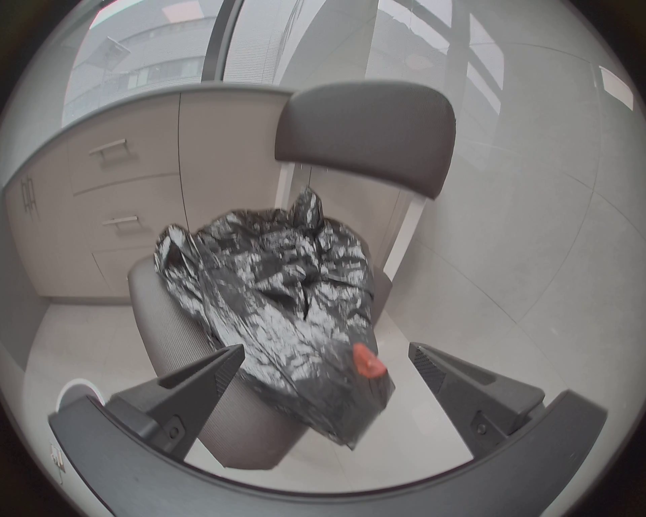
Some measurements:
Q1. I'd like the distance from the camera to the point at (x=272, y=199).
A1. About 503mm.

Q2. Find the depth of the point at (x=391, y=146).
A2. About 249mm.

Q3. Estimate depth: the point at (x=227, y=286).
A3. About 154mm.

